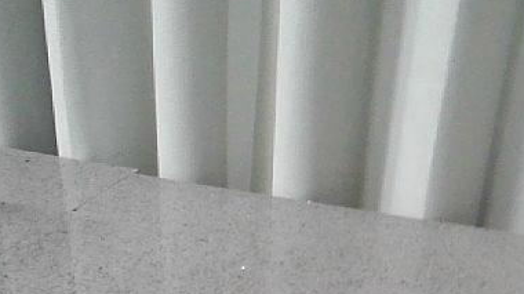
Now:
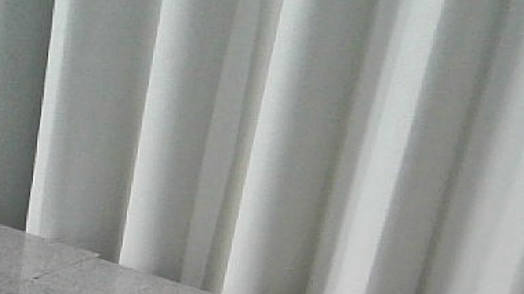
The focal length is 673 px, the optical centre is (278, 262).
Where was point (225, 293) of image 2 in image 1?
[276, 192]
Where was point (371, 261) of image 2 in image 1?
[433, 133]
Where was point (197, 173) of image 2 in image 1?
[224, 62]
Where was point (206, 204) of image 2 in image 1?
[239, 96]
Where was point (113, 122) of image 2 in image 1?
[123, 18]
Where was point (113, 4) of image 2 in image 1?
out of view
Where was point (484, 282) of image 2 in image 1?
out of view
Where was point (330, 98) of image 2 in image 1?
out of view
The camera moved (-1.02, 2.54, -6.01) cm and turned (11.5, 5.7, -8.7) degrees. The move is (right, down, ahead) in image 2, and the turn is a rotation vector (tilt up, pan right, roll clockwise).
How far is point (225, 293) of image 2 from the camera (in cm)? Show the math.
Match in image 1: (276, 192)
Lens distortion: small
Without the rotation = (276, 192) rotated by (-11.5, -5.7, 8.7) degrees = (209, 322)
Shift in y = 322 - 293 = 29 px
Pixels from centre = 322 - 262 = 60 px
Depth = (focal length * move down - pixels from centre * move ahead) / shift = (673 * 2.54 - 60 * (-6.01)) / 29 = (1709.42 - (-360.6)) / 29 = 2070.02 / 29 = 71.4 cm
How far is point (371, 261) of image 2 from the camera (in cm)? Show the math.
Match in image 1: (433, 133)
Lens distortion: small
Without the rotation = (433, 133) rotated by (-11.5, -5.7, 8.7) degrees = (369, 289)
Shift in y = 289 - 261 = 28 px
Pixels from centre = 289 - 262 = 27 px
Depth = (focal length * move down - pixels from centre * move ahead) / shift = (673 * 2.54 - 27 * (-6.01)) / 28 = (1709.42 - (-162.27)) / 28 = 1871.69 / 28 = 66.8 cm
